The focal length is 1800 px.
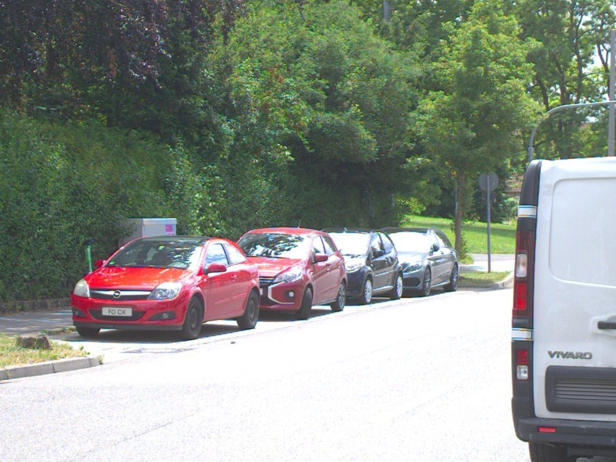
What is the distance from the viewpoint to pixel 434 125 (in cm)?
4415

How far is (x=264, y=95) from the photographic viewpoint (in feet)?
130

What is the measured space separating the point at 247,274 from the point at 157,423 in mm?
12507

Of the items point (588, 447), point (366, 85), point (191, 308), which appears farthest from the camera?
point (366, 85)

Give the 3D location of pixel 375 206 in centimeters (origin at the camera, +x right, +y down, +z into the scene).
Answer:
(183, -67, 4864)

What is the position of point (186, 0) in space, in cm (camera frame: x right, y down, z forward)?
(-220, -415, 3267)

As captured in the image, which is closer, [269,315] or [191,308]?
[191,308]

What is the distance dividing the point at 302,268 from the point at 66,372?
1049 cm

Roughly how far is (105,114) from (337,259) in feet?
29.7

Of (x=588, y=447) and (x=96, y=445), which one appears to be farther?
(x=96, y=445)

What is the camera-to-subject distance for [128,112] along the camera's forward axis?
37724 millimetres

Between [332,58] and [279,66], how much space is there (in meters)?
1.59

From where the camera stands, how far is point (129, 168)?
111ft

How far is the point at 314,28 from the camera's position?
146 feet

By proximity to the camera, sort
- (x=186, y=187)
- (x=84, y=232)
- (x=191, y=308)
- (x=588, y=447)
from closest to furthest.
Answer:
(x=588, y=447) < (x=191, y=308) < (x=84, y=232) < (x=186, y=187)

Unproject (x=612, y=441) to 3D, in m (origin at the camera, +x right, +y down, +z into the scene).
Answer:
(1.66, 1.14, 9.86)

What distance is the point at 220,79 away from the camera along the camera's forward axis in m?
39.4

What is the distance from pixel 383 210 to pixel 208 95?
38.0ft

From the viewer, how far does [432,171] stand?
160ft

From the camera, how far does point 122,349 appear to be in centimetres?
2295

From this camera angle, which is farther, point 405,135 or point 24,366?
point 405,135

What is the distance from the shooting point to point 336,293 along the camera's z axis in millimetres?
30843

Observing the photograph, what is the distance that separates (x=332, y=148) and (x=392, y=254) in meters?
9.93
